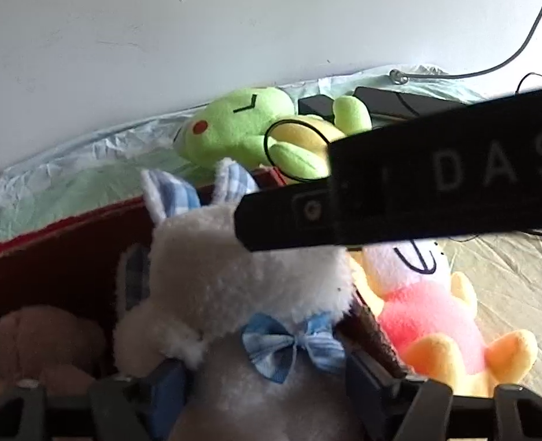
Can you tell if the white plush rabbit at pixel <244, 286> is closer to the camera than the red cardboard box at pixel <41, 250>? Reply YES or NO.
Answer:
YES
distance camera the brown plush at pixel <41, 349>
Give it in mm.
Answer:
It's roughly 198 millimeters from the lens.
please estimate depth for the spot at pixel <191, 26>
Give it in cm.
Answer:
Depth: 54.5 centimeters.
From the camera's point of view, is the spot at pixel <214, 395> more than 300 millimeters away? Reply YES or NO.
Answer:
NO
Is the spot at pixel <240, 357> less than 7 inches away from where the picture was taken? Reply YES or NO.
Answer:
YES
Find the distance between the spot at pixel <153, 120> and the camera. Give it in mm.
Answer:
581 millimeters or so.
